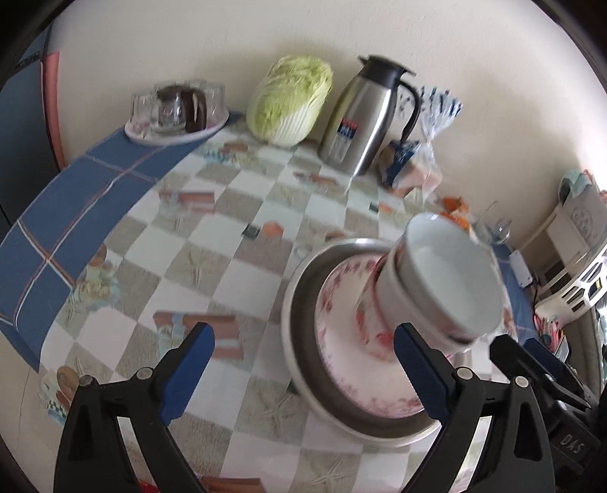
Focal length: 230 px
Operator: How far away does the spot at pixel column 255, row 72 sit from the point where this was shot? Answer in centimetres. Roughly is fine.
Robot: about 45 cm
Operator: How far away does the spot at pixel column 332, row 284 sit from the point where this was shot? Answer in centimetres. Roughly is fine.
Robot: about 23 cm
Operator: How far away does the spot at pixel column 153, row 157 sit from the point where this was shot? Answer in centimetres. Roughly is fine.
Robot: about 35 cm
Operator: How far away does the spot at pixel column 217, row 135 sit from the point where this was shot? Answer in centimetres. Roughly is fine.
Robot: about 44 cm
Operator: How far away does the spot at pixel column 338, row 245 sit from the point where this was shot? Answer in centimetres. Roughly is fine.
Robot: about 25 cm
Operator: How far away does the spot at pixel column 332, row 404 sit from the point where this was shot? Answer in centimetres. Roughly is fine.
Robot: about 16 cm
